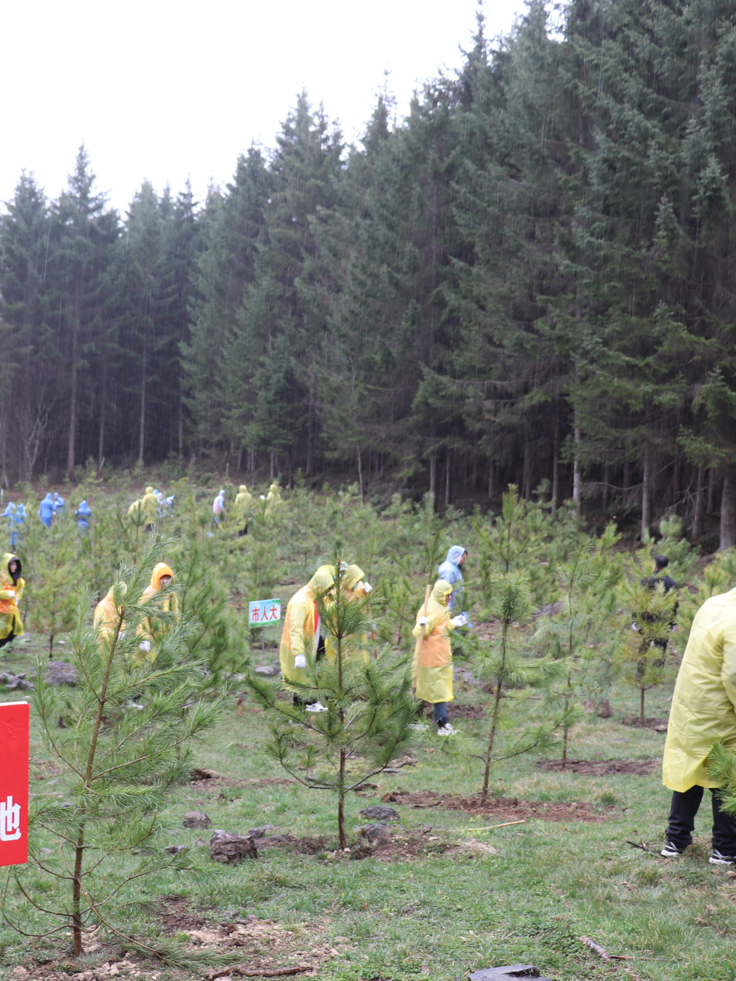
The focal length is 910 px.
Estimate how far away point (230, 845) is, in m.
6.328
